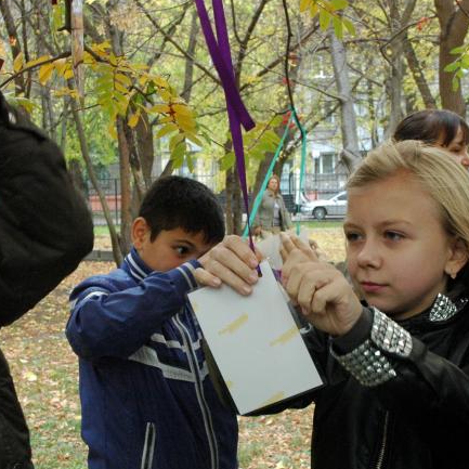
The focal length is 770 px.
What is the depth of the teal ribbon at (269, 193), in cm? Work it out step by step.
Edge pixels: (299, 116), (249, 236)
Real span: about 23.3 cm
Apparent span = sqrt((299 - 249)^2 + (236 - 116)^2) = 130 px
Depth = focal length * real span / apparent span = 770 * 23.3 / 130 = 138.0 cm
